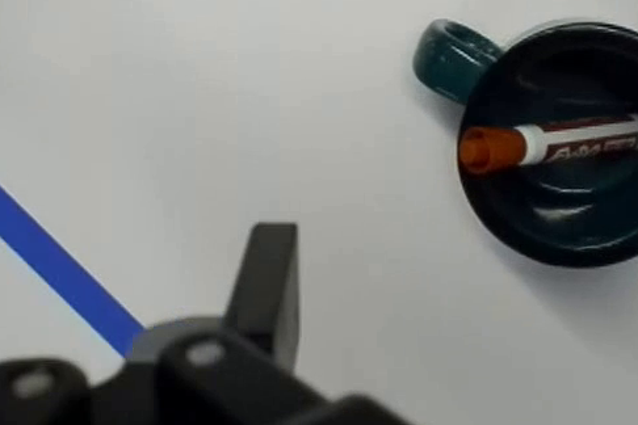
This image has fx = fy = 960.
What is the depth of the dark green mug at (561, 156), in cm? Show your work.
Real size ≈ 10.3 cm
Opposite edges: (561, 265), (563, 22)
Size in the image = √((563 − 561)² + (265 − 22)²) = 243 px
Distance from the camera = focal length × real size / size in the image = 960 × 10.3 / 243 = 40.7 cm
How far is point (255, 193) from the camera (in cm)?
52.3
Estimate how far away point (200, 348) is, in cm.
11.5
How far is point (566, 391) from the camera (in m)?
0.514
